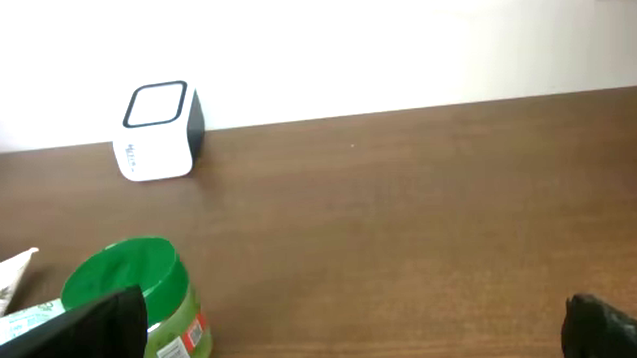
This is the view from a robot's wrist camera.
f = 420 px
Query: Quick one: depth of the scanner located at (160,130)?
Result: 51.4 cm
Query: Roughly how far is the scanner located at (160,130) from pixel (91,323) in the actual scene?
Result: 46.5 cm
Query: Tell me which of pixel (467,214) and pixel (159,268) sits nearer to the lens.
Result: Pixel (159,268)
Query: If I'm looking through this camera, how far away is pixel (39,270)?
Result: 41.9 cm
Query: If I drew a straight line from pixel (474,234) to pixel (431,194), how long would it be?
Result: 7.2 cm
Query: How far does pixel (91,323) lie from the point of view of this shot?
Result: 8.1 cm
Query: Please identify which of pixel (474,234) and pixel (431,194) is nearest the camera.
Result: Pixel (474,234)
